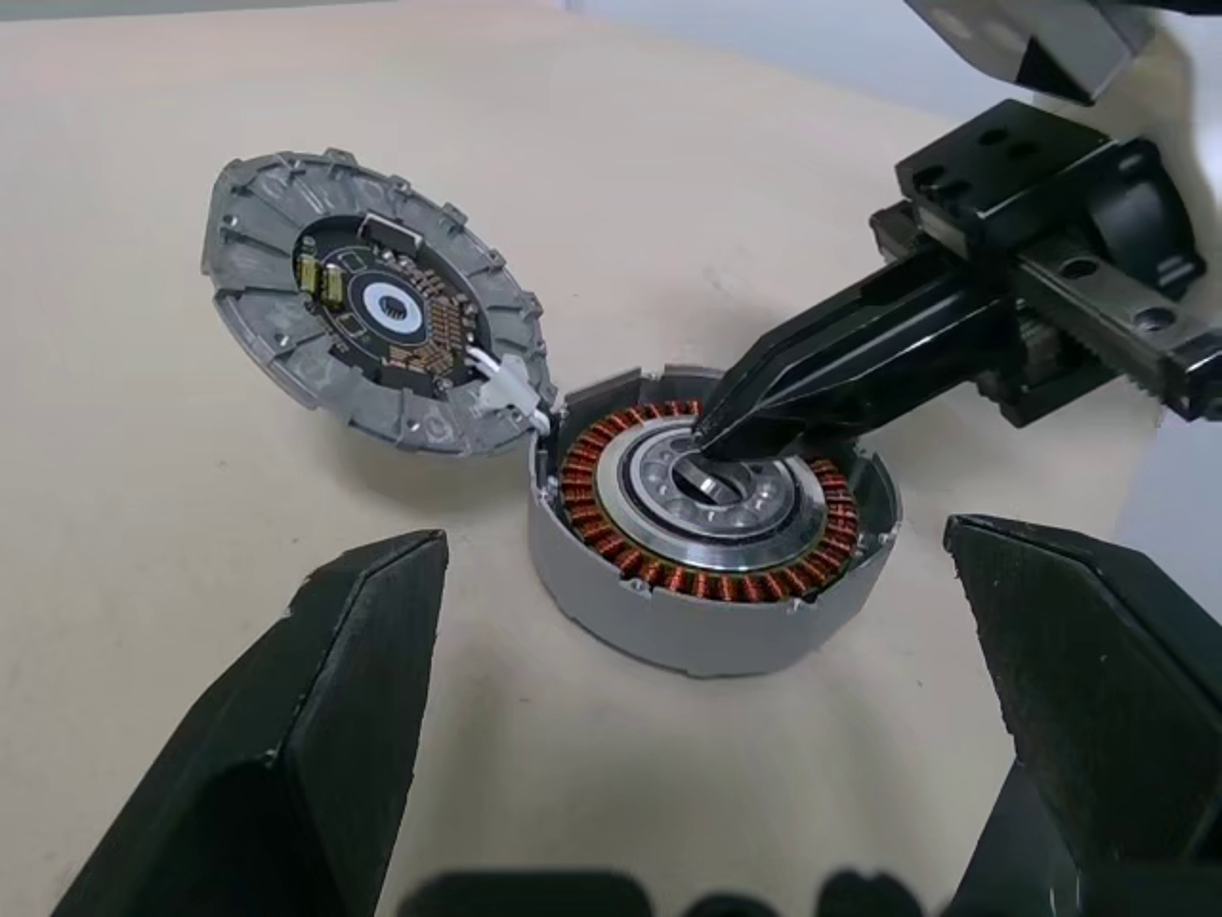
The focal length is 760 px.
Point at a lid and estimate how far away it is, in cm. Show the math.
Position in the image: (358, 287)
Opposite edges: (209, 225), (548, 382)
Apparent size = √((548 - 209)² + (382 - 225)²) = 374 px
Physical size ≈ 8.3 cm
Depth = focal length · physical size / apparent size = 760 · 8.3 / 374 = 16.9 cm
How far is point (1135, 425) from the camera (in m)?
0.27
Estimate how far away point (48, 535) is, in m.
0.17
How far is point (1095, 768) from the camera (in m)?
0.07
